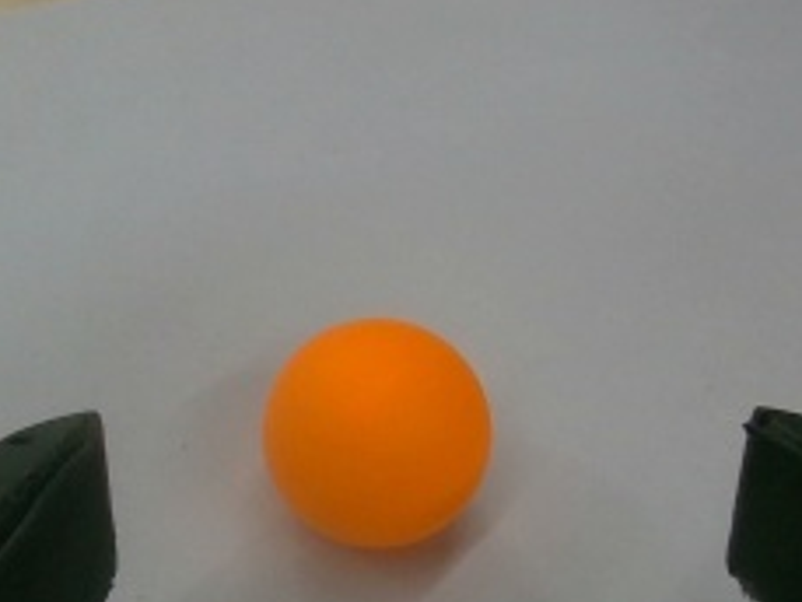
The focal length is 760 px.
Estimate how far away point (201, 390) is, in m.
0.158
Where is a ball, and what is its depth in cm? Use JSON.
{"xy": [379, 435], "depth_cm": 11.9}
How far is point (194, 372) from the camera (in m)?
0.161
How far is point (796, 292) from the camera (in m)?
0.204
